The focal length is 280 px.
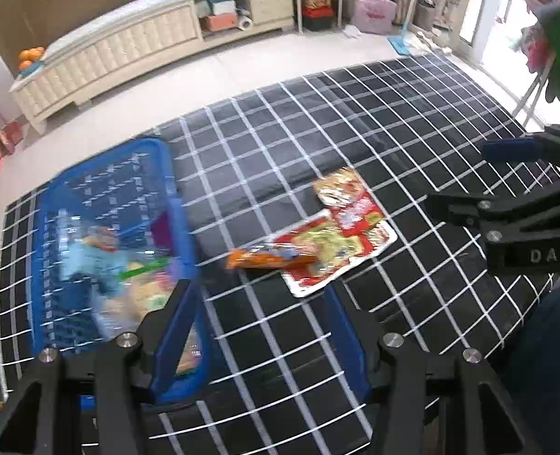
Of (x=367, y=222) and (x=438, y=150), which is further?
(x=438, y=150)

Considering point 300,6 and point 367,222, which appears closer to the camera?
point 367,222

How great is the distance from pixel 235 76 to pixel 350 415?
141.1 cm

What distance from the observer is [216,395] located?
0.27 metres

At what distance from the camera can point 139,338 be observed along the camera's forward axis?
0.07 metres

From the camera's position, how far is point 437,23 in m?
1.75

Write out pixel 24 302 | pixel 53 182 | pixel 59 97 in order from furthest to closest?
pixel 59 97 → pixel 24 302 → pixel 53 182

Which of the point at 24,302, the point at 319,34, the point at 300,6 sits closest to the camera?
the point at 24,302

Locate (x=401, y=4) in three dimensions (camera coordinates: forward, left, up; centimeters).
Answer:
(135.0, -87.5, 149.2)

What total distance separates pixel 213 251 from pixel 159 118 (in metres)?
1.06

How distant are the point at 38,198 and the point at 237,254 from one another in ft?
1.46

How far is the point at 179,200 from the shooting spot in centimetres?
23.4

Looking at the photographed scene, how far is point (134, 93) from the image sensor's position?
4.121 ft

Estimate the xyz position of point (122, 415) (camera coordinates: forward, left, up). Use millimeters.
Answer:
(44, 33, -42)

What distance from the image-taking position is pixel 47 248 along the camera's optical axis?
231 millimetres

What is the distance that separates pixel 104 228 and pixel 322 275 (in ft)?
0.89

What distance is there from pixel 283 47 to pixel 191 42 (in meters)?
0.52

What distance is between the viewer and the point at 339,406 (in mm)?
258

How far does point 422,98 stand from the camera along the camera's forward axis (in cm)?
48.3

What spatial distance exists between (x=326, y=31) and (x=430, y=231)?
1.68m

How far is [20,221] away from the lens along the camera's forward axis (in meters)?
0.39

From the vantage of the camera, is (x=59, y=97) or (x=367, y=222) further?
(x=59, y=97)

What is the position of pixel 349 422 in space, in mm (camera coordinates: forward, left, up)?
(248, -79, -212)
